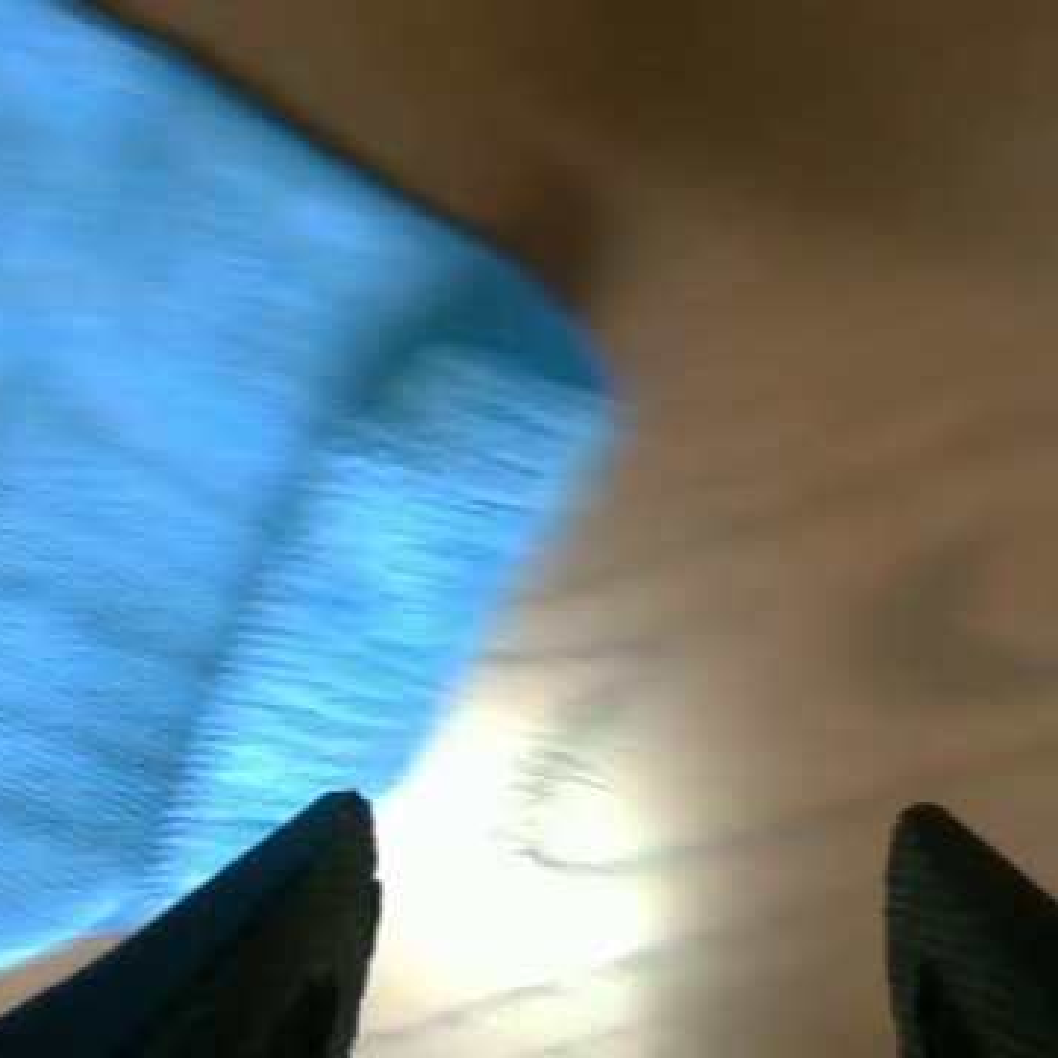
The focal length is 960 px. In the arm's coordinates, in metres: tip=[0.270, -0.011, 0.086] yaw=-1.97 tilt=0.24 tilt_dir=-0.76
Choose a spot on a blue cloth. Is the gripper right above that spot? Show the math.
Blue cloth: pixel (151, 415)
Going straight down, the gripper lands at: (588, 593)
Offset right in the image ≈ -0.083 m
Offset up in the image ≈ 0.037 m
Image right, in the arm's axes = (cos(yaw), sin(yaw)) = (cos(-1.97), sin(-1.97)) = (-0.389, -0.921)
Image up, in the arm's axes = (-sin(yaw), cos(yaw)) = (0.921, -0.389)
Move = offset right × image right + offset up × image up = -0.083 × (-0.389, -0.921) + 0.037 × (0.921, -0.389) = (0.066, 0.062) m
Goal = tip + move = (0.270, -0.011) + (0.066, 0.062) = (0.336, 0.051) m
Length of the move = √(0.066² + 0.062²) = 0.091 m
Lined up (within 0.02 m)? 0.091 ≥ 0.02, so no
